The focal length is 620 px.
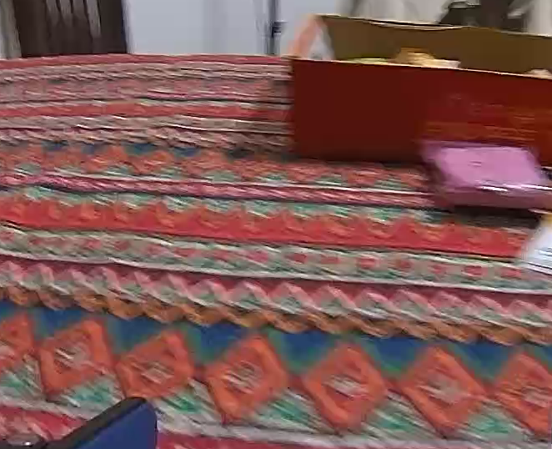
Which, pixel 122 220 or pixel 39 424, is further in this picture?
pixel 122 220

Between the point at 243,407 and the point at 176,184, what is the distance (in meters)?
0.20

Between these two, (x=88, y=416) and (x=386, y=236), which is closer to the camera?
(x=88, y=416)

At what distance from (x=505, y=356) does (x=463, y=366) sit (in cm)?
2.0

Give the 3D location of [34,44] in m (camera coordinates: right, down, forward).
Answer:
(-0.378, -0.276, 0.887)

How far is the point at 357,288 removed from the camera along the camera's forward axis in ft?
0.92

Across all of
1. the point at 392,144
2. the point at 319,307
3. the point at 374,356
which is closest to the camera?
the point at 374,356

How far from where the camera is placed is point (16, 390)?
218 millimetres

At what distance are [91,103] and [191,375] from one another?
398 mm

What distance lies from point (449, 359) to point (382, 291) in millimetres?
54

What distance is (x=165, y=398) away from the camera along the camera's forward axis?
21.7 centimetres

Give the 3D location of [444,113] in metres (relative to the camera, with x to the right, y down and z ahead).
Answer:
(0.111, -0.075, 0.399)

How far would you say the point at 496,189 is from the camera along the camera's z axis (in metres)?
0.34

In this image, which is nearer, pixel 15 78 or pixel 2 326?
pixel 2 326

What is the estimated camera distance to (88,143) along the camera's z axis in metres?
0.46

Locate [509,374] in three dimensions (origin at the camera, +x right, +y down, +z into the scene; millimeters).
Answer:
(89, 58, 224)

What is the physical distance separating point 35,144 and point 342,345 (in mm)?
321

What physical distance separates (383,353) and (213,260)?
0.10 meters

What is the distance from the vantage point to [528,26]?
1236 mm

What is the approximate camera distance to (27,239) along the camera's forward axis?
0.32m

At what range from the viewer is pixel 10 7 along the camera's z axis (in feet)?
2.81

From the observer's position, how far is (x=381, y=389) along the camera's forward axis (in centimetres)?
22.0

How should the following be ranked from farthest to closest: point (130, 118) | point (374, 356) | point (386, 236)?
point (130, 118) → point (386, 236) → point (374, 356)
